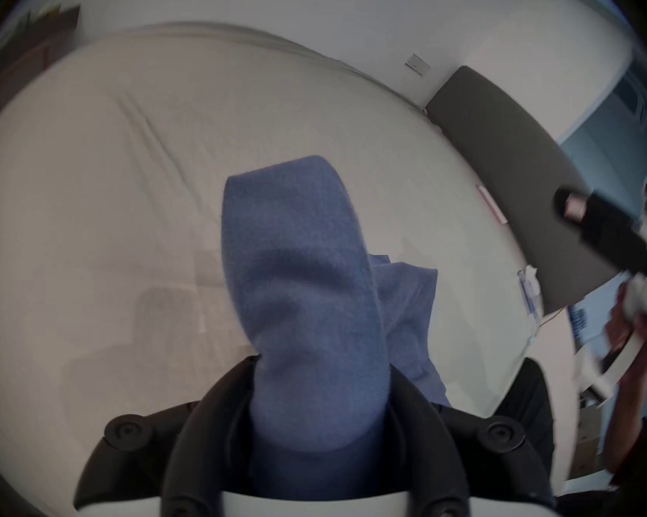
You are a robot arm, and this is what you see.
1. Is pixel (230, 122) at less than 0.4 m from the camera?
Yes.
2. Depth to pixel (158, 195), please. Answer in metres.
Approximately 0.160 m.
3. camera to pixel (231, 345) distance pls
Answer in metres.
Approximately 0.140 m.
4. Please report how much more distance separates the camera from pixel (453, 331) than from pixel (240, 381). Answer in metres.
Approximately 0.185 m.
